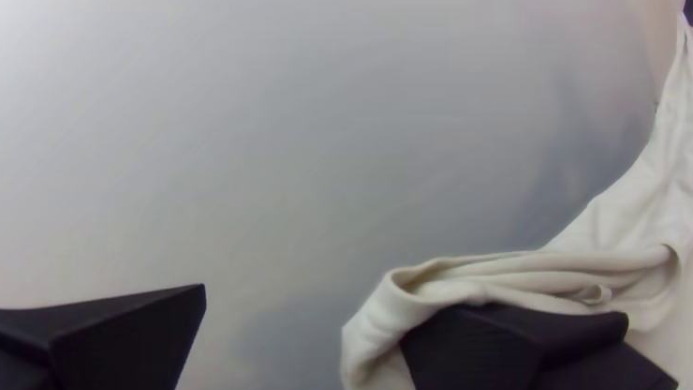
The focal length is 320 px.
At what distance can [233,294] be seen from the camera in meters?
0.337

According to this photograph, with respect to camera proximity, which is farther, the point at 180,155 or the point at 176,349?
the point at 180,155

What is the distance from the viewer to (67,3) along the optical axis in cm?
22.9

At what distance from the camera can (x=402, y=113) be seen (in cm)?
36.4

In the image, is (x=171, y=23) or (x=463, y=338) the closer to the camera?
(x=463, y=338)

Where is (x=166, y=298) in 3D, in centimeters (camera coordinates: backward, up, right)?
(-7.0, -2.7, -4.6)

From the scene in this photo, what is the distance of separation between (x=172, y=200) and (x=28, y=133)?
221 mm

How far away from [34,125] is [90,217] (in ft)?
0.472

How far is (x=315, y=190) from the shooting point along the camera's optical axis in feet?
1.140

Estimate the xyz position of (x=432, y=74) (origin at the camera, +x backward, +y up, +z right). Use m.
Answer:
(-0.369, 0.147, 0.109)

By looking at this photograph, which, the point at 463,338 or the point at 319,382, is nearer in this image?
the point at 463,338

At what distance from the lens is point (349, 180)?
357 millimetres

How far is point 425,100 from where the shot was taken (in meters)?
0.370

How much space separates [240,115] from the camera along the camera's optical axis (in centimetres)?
31.6

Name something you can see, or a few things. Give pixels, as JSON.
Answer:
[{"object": "shirt", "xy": [599, 279]}]

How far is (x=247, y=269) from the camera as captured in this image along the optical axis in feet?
1.108
